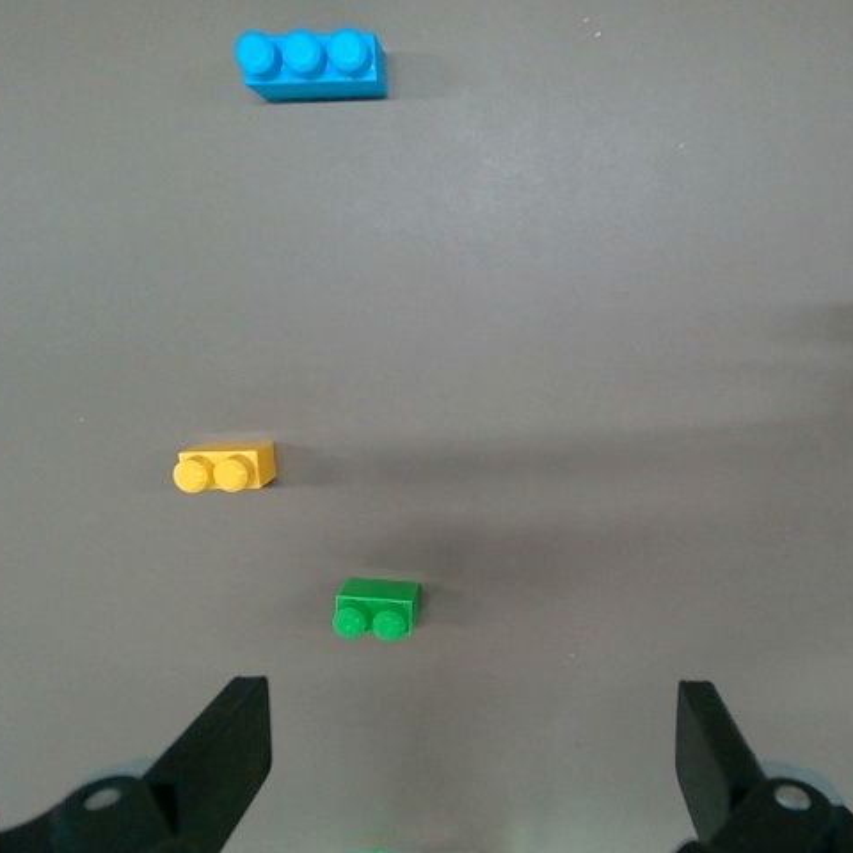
The distance between the lens and the green two-stud plastic brick is 0.560 meters.
The width of the green two-stud plastic brick is 0.064 meters.
A string stretched from the yellow block at (224, 466) to the green two-stud plastic brick at (382, 608) would measure 0.168 meters.
